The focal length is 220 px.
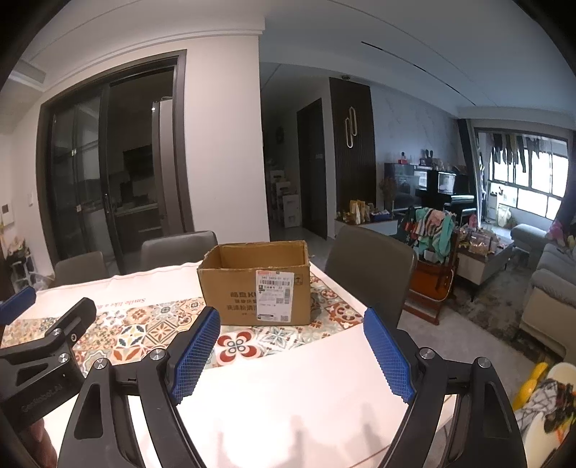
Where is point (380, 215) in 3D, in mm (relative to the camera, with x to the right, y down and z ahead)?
(1141, -414, 2666)

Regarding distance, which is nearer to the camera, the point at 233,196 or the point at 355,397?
the point at 355,397

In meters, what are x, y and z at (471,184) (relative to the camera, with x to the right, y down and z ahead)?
(3.661, -1.286, 3.269)

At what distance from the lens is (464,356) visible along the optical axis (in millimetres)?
974

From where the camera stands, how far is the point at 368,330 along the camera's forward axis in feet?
0.355

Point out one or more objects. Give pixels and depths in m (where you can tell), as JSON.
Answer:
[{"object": "counter", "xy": [288, 389], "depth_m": 0.315}, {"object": "grey sofa", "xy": [551, 288]}, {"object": "black piano", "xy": [446, 191], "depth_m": 3.214}, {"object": "dark glass sliding door", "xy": [108, 173]}]

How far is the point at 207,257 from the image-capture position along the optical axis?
0.491 metres

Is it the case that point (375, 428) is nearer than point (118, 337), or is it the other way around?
point (375, 428)

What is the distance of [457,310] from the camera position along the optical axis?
1403 millimetres

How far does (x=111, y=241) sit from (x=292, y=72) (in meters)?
2.672

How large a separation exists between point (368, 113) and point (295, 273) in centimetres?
301.6

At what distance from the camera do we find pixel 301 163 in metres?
3.572

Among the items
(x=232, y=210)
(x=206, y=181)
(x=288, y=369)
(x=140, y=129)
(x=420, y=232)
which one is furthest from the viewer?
(x=140, y=129)

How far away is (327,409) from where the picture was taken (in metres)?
0.270

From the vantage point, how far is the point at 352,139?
8.334 feet

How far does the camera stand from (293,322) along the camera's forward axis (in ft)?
1.539

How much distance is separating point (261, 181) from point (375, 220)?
1.642 metres

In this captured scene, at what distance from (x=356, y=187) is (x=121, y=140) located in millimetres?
3816
